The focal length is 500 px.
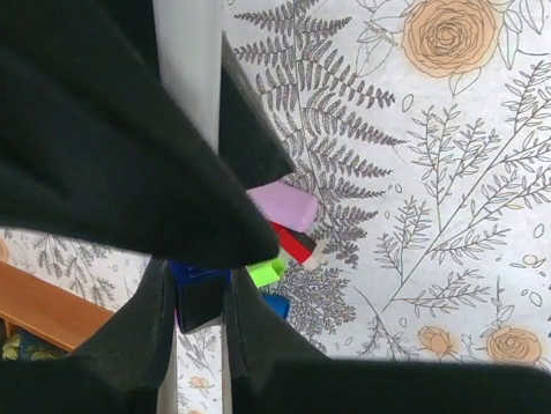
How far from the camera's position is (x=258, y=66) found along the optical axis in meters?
0.270

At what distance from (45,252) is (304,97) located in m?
0.264

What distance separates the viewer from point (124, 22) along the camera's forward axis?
0.242 ft

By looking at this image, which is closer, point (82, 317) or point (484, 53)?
point (484, 53)

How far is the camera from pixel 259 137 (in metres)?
0.095

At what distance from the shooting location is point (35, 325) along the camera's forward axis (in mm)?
369

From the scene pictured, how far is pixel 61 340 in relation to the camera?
0.363 metres

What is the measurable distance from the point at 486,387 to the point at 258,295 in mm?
75

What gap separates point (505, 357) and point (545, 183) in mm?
107

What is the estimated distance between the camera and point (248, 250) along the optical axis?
8.5cm

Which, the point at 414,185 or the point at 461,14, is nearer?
the point at 461,14

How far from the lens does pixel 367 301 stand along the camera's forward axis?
31.1 cm

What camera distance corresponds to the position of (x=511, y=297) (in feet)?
0.918

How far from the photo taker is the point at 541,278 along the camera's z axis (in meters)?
0.270

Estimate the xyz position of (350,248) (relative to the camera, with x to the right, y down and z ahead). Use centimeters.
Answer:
(4.3, 2.4, 30.0)

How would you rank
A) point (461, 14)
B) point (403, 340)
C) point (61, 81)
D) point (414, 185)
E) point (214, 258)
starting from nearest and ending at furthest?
point (61, 81)
point (214, 258)
point (461, 14)
point (414, 185)
point (403, 340)

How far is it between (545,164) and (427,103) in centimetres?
6.0

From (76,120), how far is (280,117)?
22.3cm

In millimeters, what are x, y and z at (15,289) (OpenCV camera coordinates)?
(-223, 71, 400)

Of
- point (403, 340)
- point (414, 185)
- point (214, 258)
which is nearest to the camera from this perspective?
point (214, 258)

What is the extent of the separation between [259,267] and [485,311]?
0.422 ft

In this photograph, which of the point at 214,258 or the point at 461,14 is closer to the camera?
the point at 214,258

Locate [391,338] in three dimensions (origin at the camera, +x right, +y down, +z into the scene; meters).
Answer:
(0.069, 0.080, 0.317)
